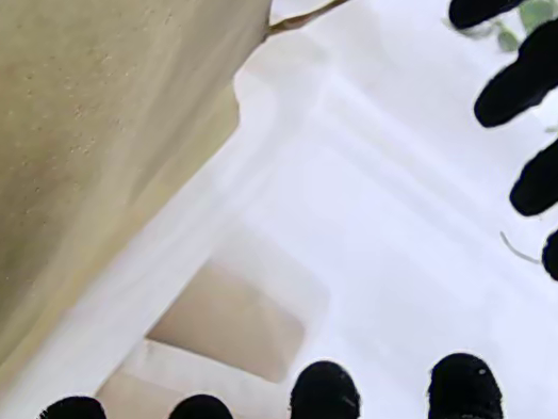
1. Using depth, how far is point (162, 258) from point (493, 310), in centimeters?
36 cm
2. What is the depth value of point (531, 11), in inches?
34 in
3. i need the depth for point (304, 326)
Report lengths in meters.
0.57 m
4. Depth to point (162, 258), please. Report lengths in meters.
0.56 m
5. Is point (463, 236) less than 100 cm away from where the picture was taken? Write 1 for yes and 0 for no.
1
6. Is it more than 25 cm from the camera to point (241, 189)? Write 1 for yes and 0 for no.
1
